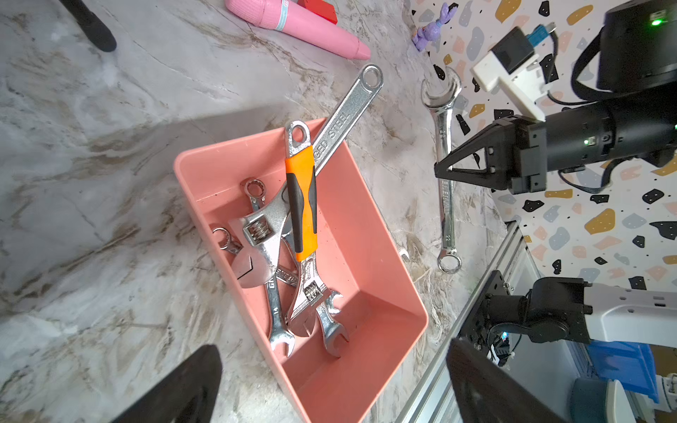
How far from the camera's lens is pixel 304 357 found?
0.842 ft

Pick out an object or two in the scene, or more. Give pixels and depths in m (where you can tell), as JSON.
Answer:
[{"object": "silver combination wrench", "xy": [448, 220]}, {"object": "orange-handled adjustable wrench", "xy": [301, 206], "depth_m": 0.215}, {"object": "salmon-pink storage box", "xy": [366, 329], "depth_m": 0.291}]

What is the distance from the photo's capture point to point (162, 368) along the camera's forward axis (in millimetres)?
192

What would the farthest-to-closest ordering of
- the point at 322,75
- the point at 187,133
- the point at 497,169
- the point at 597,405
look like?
the point at 597,405, the point at 322,75, the point at 497,169, the point at 187,133

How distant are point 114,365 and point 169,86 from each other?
0.771ft

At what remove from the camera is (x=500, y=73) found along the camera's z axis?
238 mm

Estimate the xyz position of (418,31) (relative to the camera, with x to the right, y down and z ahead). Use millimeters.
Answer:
(187, -393, 532)

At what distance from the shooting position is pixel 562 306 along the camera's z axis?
1.179 ft

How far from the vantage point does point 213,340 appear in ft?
0.707

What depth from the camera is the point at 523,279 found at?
0.606 meters

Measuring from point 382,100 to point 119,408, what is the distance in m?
0.490

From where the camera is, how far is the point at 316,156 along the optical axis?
23.0 cm

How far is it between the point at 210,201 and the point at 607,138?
387mm

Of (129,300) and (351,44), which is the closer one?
(129,300)

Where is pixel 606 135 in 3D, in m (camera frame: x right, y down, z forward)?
(0.257, -0.074, 0.224)

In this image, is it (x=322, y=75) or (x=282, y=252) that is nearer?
(x=282, y=252)

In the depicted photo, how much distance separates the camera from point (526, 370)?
1.679ft

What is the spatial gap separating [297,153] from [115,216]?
6.20 inches
